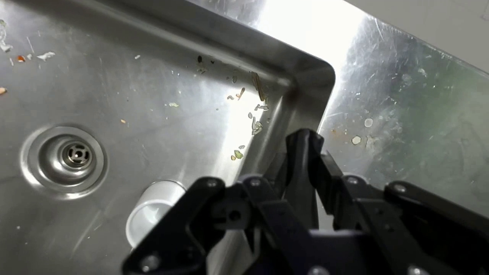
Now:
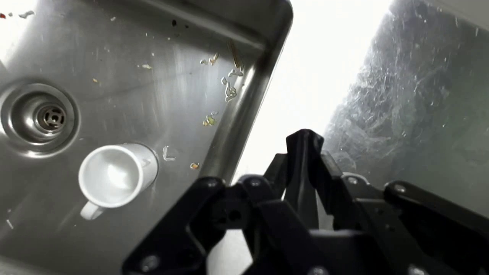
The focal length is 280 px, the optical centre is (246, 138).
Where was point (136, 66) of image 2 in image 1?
[163, 104]
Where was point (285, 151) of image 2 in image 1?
hidden
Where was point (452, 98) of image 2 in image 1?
[473, 147]
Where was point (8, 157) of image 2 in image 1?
[39, 202]
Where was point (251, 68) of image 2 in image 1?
[278, 102]
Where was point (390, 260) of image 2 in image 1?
on the gripper
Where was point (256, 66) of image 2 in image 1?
[284, 100]
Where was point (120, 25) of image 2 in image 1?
[145, 63]
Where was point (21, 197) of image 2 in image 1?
[56, 238]
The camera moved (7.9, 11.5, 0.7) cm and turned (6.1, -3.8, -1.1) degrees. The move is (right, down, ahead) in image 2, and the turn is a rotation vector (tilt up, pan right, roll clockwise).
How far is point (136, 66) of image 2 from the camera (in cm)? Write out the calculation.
In image 1: (163, 104)
Lens distortion: small
With the camera's turn undone = (163, 104) rotated by (-6.1, 3.8, 1.1) degrees = (184, 133)
Parallax in y = 133 - 66 = 67 px
Pixels from centre = 133 - 138 = -5 px
Depth = (focal length * move down - pixels from centre * move ahead) / parallax = (280 * 11.5 - (-5) * 0.7) / 67 = (3220 - (-3.5)) / 67 = 3223.5 / 67 = 48.1 cm
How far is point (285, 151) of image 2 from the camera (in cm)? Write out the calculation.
In image 1: hidden, so can't triangulate
Depth ~ 34.1 cm
